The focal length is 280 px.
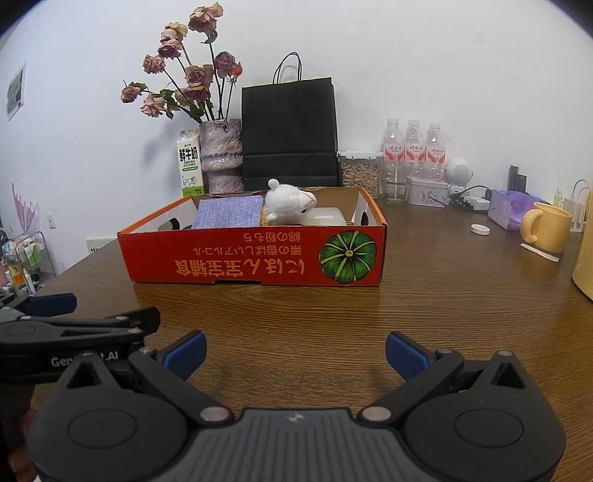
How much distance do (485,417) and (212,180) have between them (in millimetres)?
829

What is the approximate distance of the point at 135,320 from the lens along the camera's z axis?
148mm

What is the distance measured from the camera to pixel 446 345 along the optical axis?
0.206 metres

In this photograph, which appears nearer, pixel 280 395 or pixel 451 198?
pixel 280 395

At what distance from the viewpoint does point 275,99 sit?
63.1 cm

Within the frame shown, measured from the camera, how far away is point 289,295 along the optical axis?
0.961 ft

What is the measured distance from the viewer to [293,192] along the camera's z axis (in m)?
0.329

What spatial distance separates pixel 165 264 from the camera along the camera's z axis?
0.312 metres

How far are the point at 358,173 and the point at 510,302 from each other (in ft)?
1.704

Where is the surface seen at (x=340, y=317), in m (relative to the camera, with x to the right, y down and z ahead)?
(0.041, 0.048, 0.256)

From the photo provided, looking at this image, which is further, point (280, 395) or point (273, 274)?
point (273, 274)

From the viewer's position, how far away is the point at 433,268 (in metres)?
0.333

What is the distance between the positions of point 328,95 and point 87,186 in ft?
3.765

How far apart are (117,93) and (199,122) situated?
0.533 meters

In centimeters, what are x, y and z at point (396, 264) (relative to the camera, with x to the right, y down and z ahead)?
(13.0, -0.3, 35.0)

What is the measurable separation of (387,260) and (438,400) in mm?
322

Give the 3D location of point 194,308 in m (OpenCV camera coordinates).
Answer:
(-0.111, 0.044, 0.279)

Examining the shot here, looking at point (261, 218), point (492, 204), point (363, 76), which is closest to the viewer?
point (261, 218)

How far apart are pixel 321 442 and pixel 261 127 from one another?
0.751m

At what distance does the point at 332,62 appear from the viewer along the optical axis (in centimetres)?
63.6

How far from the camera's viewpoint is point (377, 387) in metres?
0.177

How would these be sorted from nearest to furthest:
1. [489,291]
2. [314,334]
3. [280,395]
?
[280,395] → [314,334] → [489,291]

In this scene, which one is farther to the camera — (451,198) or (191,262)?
(451,198)
